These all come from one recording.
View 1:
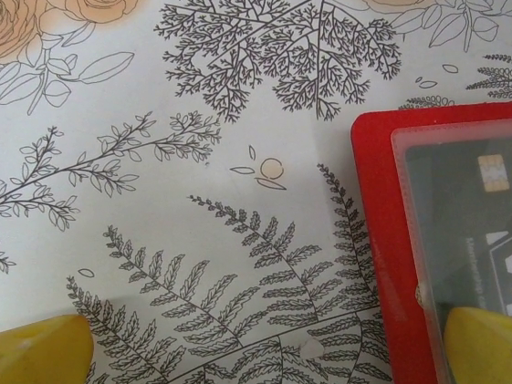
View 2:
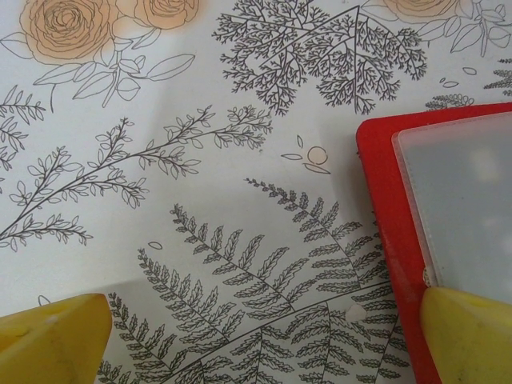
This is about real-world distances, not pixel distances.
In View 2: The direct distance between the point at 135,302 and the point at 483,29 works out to 17.3 cm.
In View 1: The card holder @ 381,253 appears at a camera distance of 9.9 cm.
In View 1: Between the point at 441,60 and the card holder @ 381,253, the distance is 7.5 cm.
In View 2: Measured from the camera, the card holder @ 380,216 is 10.2 cm away.
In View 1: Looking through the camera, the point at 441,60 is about 12.4 cm away.
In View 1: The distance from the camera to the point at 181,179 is 11.8 cm.
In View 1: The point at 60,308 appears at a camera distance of 11.1 cm.
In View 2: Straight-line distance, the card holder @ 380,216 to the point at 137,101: 10.0 cm.
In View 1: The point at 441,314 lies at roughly 9.6 cm from the camera.
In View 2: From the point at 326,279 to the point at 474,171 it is 6.4 cm.
